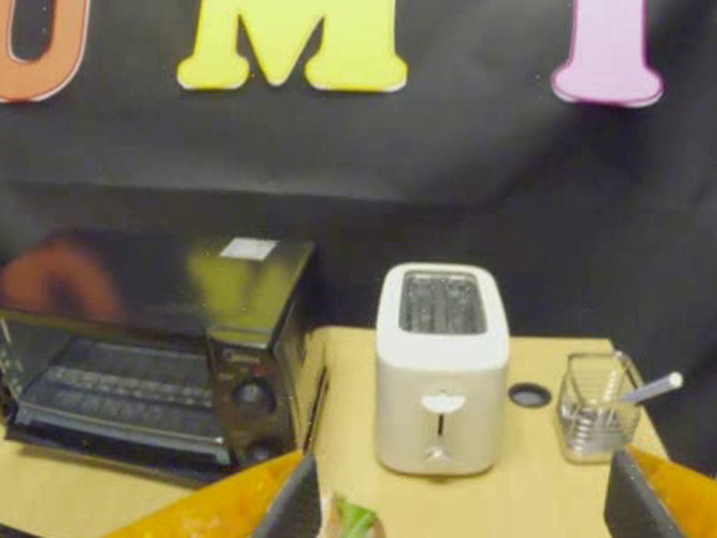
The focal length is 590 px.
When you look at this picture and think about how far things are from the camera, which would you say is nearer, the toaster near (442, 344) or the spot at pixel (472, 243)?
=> toaster near (442, 344)
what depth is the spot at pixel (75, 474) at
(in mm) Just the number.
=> 516
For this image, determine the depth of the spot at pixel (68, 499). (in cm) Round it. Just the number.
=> 48
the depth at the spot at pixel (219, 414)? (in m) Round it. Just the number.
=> 0.47
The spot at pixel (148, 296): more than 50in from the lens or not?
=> Nope
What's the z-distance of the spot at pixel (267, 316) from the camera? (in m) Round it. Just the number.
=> 0.48
